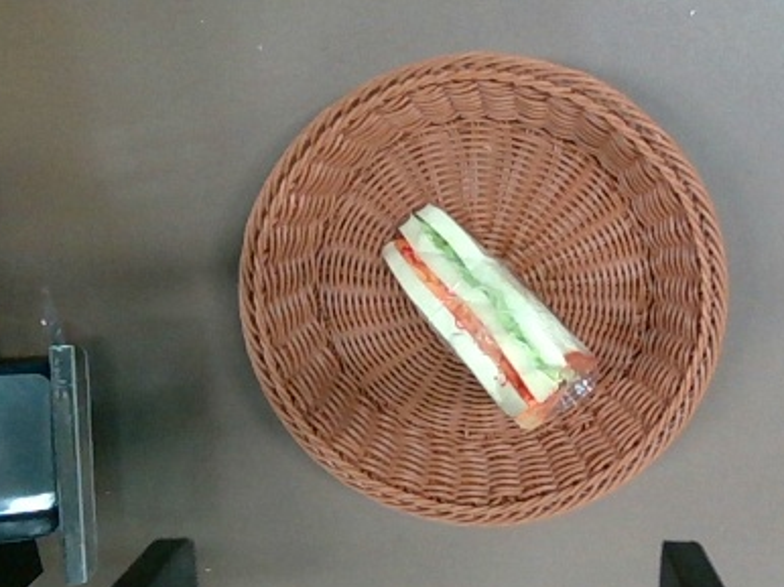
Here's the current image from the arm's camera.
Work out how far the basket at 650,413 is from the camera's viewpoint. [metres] 0.501
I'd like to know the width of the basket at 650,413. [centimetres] 29.2
